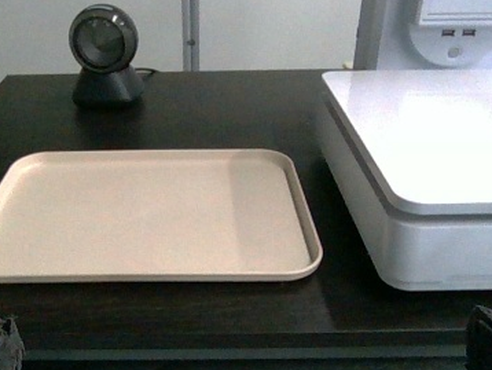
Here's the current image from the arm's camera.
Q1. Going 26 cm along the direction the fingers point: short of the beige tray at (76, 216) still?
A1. Yes.

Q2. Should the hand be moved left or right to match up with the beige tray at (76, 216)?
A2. Left, judging by the image.

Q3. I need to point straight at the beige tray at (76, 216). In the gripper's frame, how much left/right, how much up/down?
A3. It's 11.5 cm to the left and 20.7 cm down.

